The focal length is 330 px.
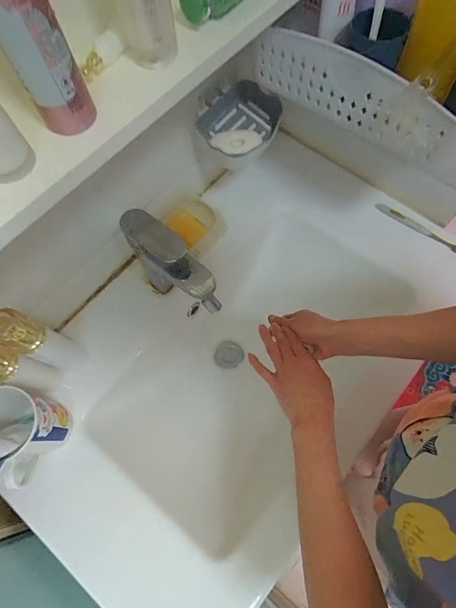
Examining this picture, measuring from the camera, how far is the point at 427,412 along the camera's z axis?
1.324ft

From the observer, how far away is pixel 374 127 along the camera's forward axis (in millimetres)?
444

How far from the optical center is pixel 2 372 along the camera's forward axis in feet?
1.385

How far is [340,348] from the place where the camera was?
45.1cm

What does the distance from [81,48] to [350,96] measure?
305 mm

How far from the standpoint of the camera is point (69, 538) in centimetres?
44.1

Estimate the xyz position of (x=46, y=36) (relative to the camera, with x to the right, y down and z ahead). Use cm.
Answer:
(-12.0, -17.4, 24.6)

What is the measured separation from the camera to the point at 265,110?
0.598 m

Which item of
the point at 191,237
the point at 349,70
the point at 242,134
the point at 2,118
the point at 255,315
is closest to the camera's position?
the point at 2,118

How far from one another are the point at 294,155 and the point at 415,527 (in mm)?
716

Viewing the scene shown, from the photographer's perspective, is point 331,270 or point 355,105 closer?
point 355,105

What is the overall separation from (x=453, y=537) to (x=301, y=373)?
226mm

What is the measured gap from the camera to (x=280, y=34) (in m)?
0.446

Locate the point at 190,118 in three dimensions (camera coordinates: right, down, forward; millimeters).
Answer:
(-54, -274, 535)

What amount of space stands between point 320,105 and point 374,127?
0.080m

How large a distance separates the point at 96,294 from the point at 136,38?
387 mm

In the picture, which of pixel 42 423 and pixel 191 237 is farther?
pixel 191 237

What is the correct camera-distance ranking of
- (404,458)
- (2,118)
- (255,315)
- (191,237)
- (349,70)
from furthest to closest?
1. (255,315)
2. (191,237)
3. (349,70)
4. (404,458)
5. (2,118)

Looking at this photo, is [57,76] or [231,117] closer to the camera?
[57,76]

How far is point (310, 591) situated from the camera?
0.266 m

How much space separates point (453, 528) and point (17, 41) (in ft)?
1.539

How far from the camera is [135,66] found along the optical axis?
34.0 centimetres

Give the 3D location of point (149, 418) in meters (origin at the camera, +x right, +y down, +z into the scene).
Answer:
(-0.141, 0.211, 0.592)
